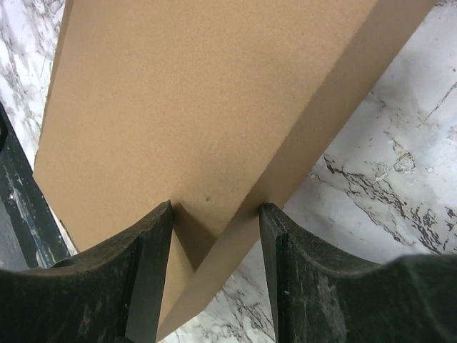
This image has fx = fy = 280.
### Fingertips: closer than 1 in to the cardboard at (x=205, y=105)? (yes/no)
No

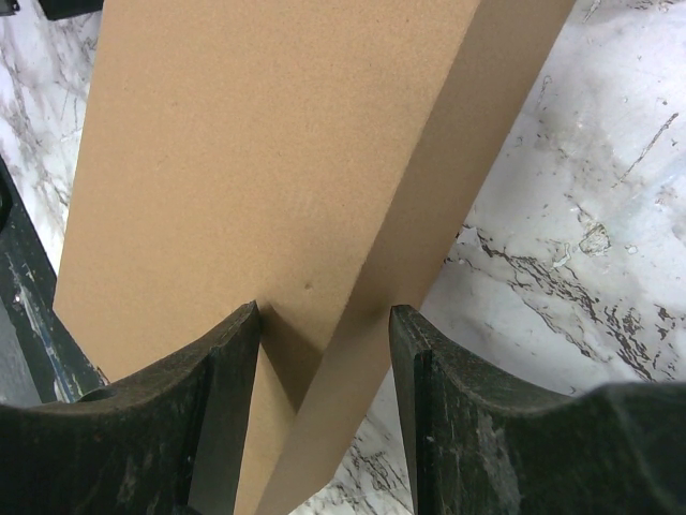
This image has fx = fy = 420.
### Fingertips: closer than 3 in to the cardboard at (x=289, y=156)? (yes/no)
Yes

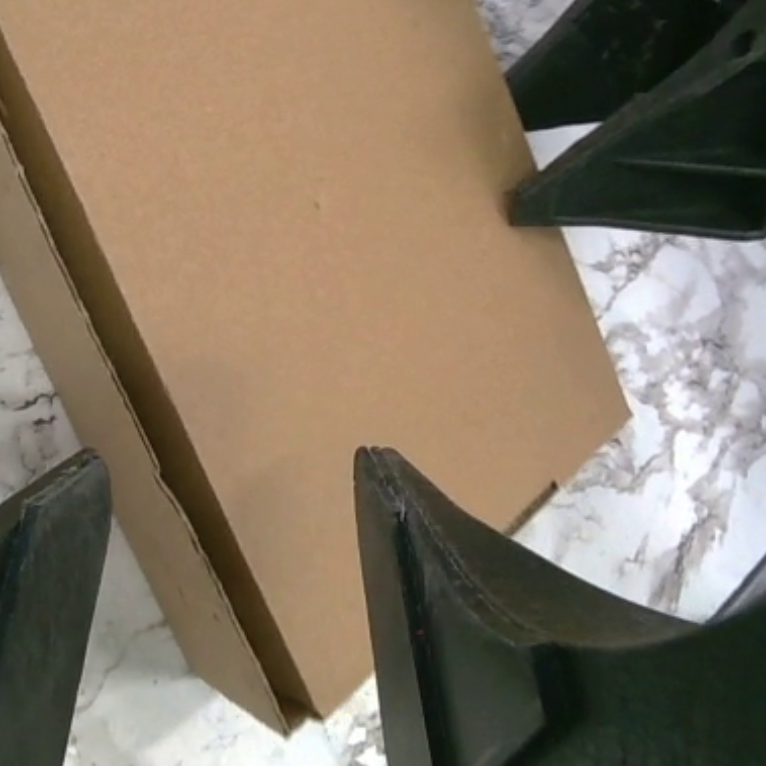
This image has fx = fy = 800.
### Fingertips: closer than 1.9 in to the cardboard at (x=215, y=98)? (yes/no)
No

